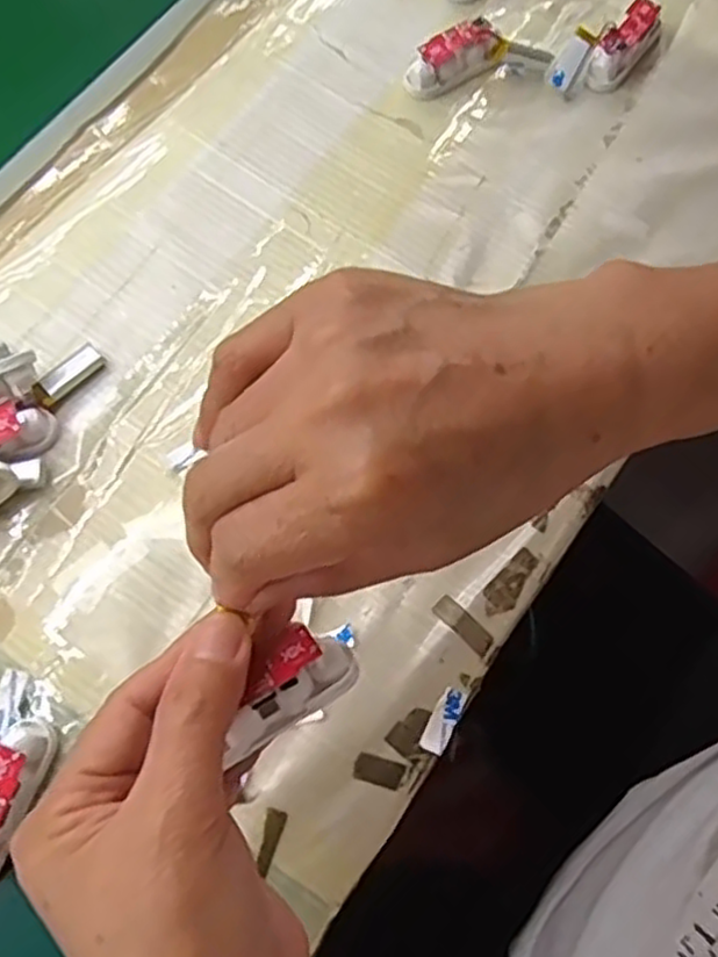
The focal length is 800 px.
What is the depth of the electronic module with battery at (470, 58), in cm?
44.0
